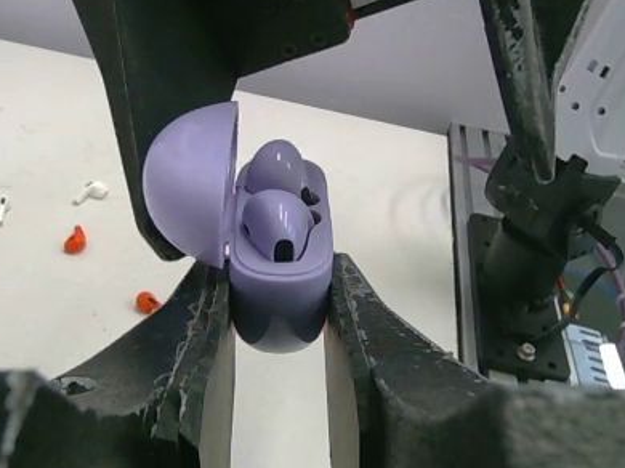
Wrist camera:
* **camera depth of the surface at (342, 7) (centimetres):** 17.5
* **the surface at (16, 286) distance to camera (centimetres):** 46.9
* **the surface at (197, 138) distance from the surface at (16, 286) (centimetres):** 40.8
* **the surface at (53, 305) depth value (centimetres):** 46.0
